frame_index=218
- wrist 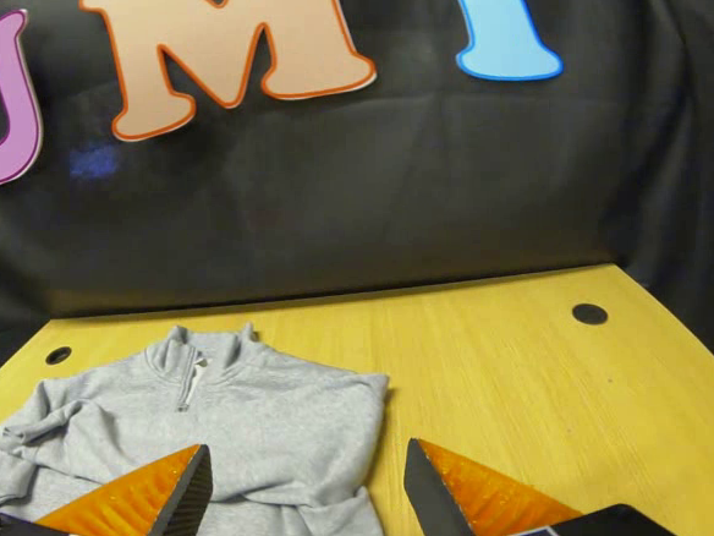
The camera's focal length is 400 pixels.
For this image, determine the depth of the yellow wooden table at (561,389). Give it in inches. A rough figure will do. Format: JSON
{"estimate_in": 15}

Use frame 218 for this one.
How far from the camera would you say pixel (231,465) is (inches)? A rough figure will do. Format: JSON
{"estimate_in": 12}

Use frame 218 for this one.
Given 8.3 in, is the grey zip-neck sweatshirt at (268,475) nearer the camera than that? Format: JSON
{"estimate": false}

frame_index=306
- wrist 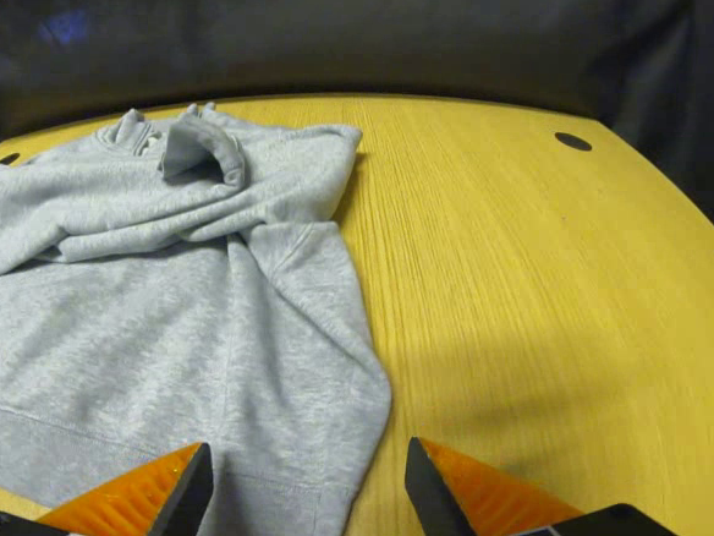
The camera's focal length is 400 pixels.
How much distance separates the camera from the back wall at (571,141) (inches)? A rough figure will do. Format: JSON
{"estimate_in": 18}

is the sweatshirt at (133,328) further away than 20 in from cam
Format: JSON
{"estimate": false}

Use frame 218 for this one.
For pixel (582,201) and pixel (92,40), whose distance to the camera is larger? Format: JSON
{"estimate": "pixel (582,201)"}

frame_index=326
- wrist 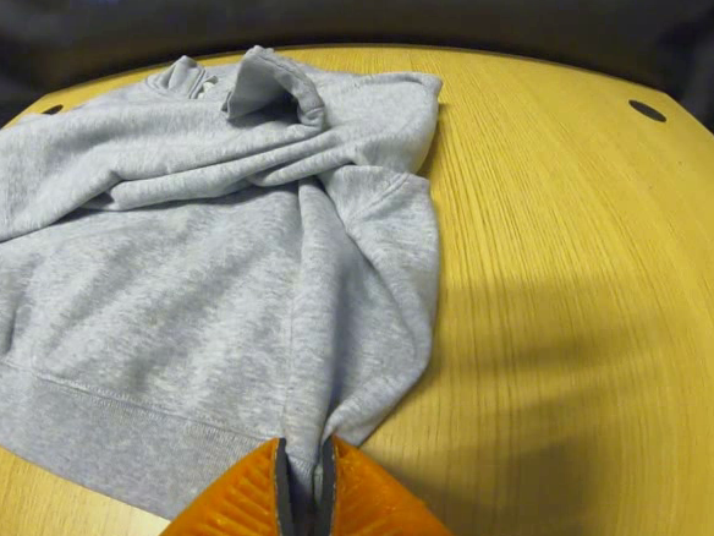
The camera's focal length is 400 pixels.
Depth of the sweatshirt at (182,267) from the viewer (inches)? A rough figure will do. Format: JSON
{"estimate_in": 8}

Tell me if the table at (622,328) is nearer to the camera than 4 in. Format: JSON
{"estimate": false}

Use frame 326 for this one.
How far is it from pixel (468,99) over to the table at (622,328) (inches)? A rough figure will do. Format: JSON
{"estimate_in": 11}

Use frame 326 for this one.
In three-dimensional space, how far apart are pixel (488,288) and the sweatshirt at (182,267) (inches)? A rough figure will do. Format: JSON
{"estimate_in": 6}

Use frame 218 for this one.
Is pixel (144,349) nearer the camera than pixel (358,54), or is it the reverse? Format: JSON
{"estimate": "pixel (358,54)"}

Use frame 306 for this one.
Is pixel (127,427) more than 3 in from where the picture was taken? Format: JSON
{"estimate": true}

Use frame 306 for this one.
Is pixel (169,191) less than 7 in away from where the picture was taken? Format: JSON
{"estimate": false}

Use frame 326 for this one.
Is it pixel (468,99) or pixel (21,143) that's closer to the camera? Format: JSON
{"estimate": "pixel (21,143)"}

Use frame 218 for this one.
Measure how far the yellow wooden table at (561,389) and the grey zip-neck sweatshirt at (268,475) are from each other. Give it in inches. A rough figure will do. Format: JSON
{"estimate_in": 12}

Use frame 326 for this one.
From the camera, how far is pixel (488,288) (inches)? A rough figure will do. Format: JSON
{"estimate_in": 8}

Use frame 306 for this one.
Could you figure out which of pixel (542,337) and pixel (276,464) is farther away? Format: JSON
{"estimate": "pixel (542,337)"}

